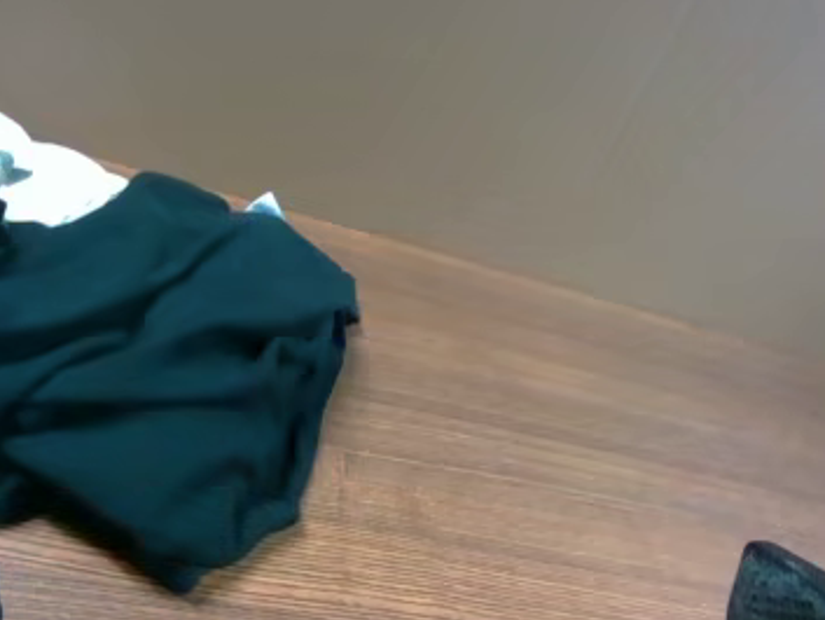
Does the black cloth @ (122, 335) lie closer than 7.4 inches to the tips of the claw?
Answer: nope
